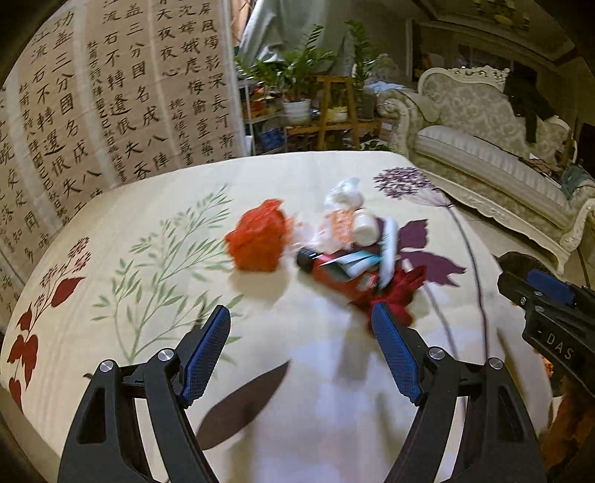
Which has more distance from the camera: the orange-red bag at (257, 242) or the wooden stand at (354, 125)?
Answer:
The wooden stand
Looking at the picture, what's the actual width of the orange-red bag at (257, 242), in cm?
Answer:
5.0cm
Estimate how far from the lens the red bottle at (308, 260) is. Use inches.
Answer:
7.3in
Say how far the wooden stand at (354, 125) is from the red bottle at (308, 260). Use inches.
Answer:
46.8in
